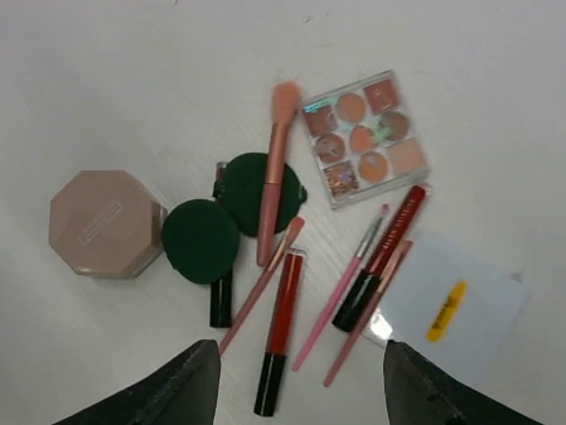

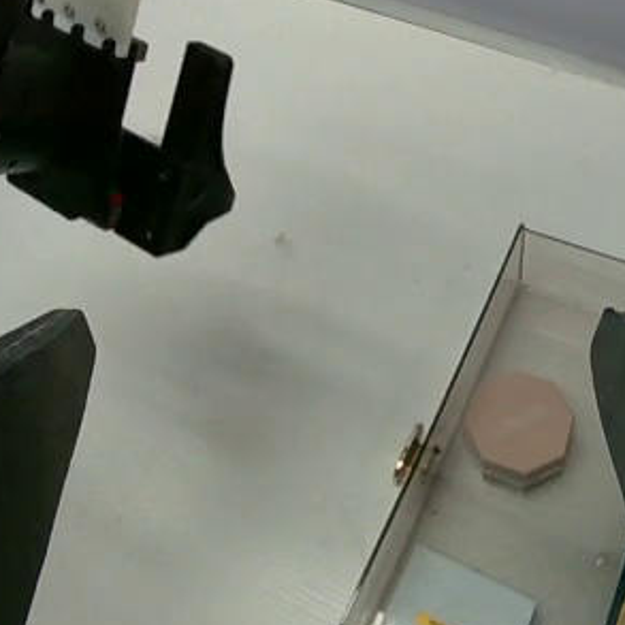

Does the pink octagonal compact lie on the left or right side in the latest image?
right

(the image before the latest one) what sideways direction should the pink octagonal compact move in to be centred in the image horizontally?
right

